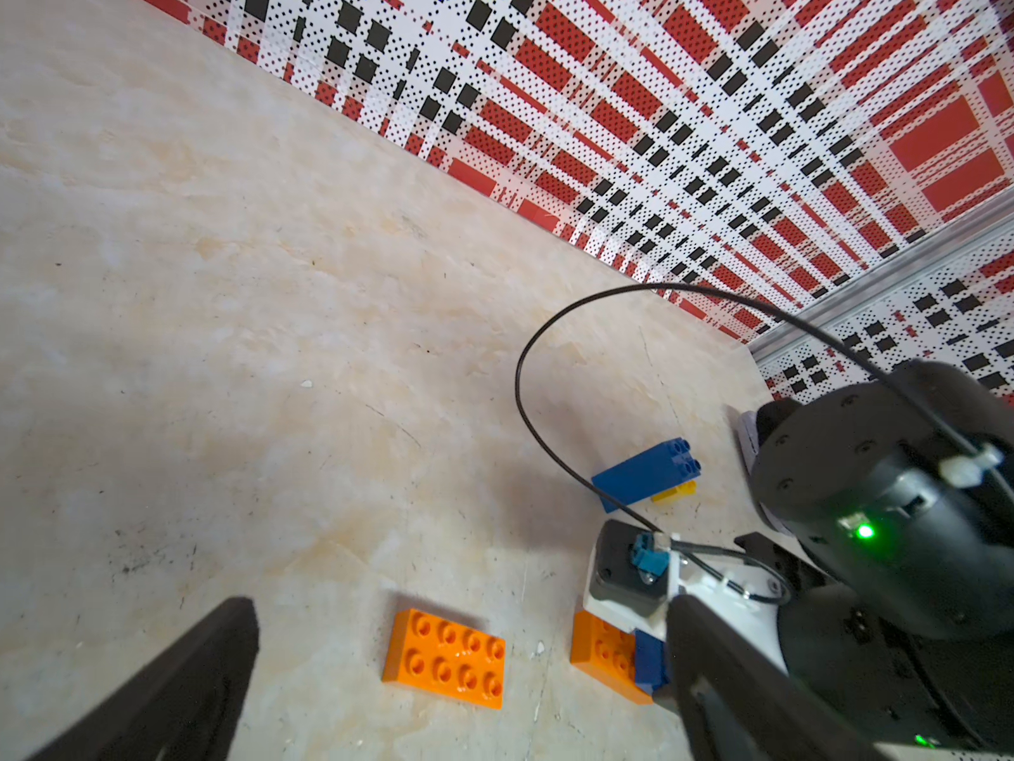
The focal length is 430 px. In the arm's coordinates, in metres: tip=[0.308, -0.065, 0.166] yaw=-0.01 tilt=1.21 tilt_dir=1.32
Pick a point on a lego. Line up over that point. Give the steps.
Lego: pixel (445, 659)
Spot straight below the gripper: (283, 679)
Offset right in the picture ≈ 0.076 m
Offset up in the picture ≈ 0.010 m
Picture right, in the arm's axes = (cos(yaw), sin(yaw)) = (cos(-0.01), sin(-0.01)) = (1.000, -0.010)
Picture up, in the arm's axes = (-sin(yaw), cos(yaw)) = (0.010, 1.000)
Move = offset right · picture right + offset up · picture up = 0.076 · (1.000, -0.010) + 0.010 · (0.010, 1.000) = (0.076, 0.009) m
Target = tip + move = (0.308, -0.065) + (0.076, 0.009) = (0.384, -0.056) m
Distance to move = √(0.076² + 0.009²) = 0.077 m
Lined up already (within 0.02 m)? 0.077 ≥ 0.02, so no
